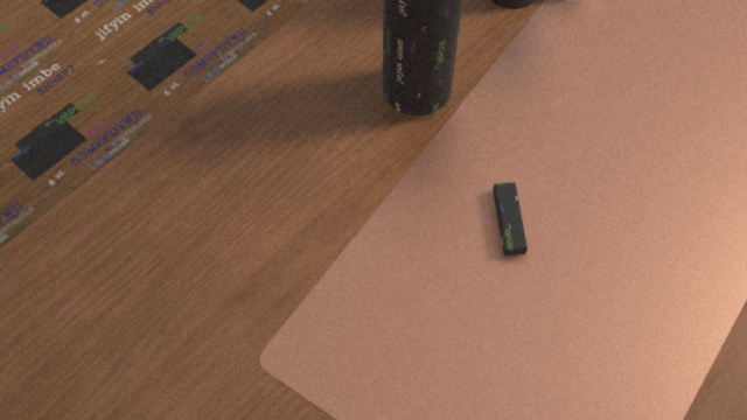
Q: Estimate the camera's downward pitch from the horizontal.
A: 60 deg
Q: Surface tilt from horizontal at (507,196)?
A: 0 deg
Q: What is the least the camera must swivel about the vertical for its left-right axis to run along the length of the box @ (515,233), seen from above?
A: 86 deg
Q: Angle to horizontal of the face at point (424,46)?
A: 90 deg
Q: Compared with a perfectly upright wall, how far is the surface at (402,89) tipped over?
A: 0 deg
